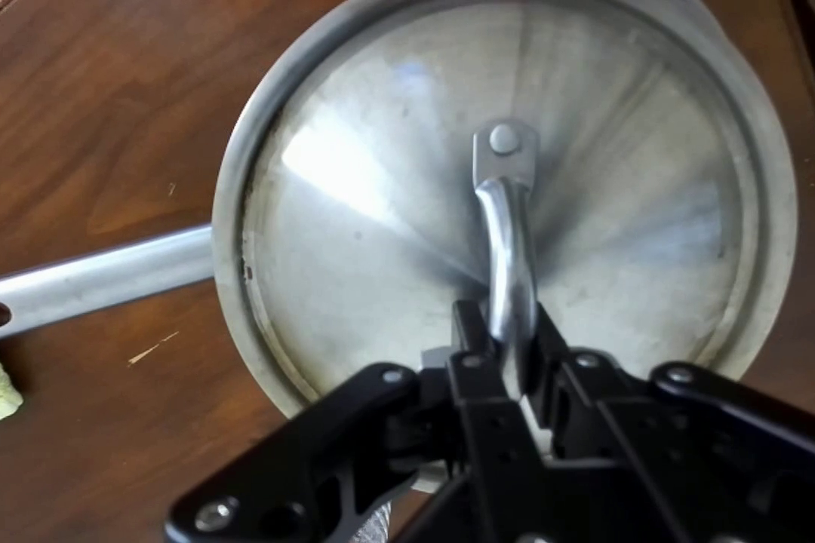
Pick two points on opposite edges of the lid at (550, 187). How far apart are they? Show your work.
Actual size ≈ 18.5 cm
Endpoints: (213, 217), (790, 167)
Size in pixels = sqrt((790 - 213)^2 + (217 - 167)^2) = 579 px
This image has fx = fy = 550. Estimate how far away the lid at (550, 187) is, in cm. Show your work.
Depth = focal length * actual size / size in pixels = 550 * 18.5 / 579 = 17.6 cm
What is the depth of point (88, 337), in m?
0.345
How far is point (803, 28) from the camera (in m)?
0.274
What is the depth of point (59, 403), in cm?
36.6
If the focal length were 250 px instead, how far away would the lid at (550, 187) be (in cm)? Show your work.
Depth = focal length * actual size / size in pixels = 250 * 18.5 / 579 = 8.0 cm
